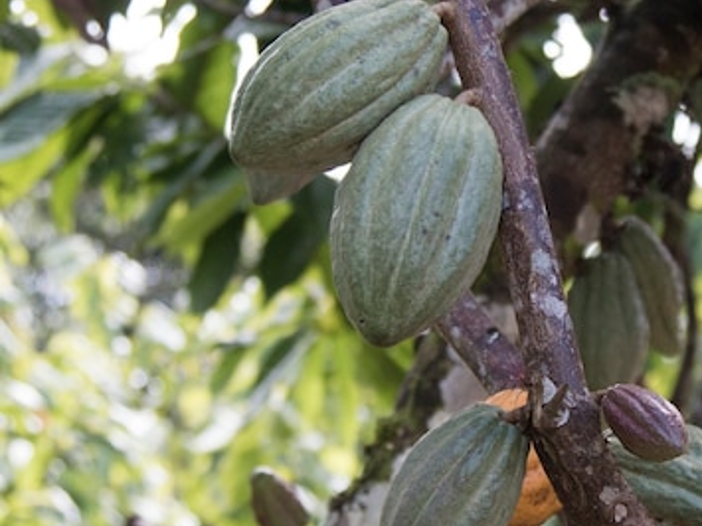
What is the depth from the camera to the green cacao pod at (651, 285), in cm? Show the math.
Edge pixels: (634, 216), (680, 354)
Physical size across the line of sight: about 13.8 cm
Size in the image = sqrt((680 - 634)^2 + (354 - 216)^2) = 145 px
Focal length: about 3030 px
Distance from the camera = focal length * physical size / size in the image = 3030 * 13.8 / 145 = 288.4 cm
